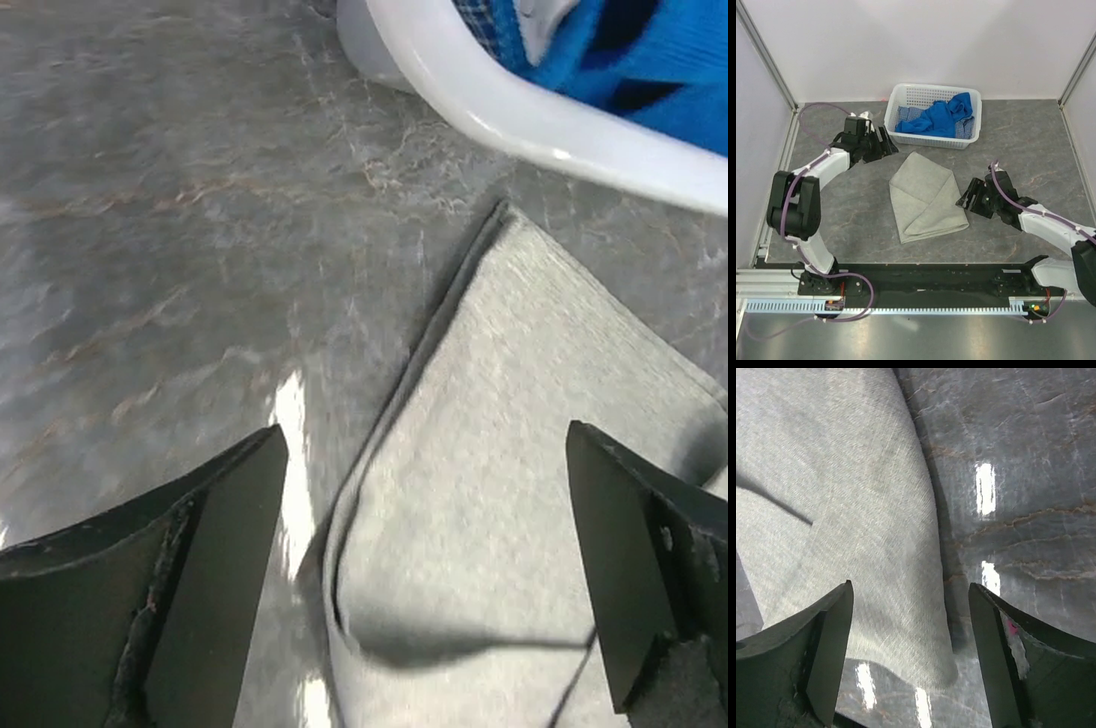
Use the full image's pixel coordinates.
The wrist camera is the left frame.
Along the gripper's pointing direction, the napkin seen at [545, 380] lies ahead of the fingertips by 3.4 in.
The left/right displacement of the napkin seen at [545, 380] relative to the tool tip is 2.1 in to the right.
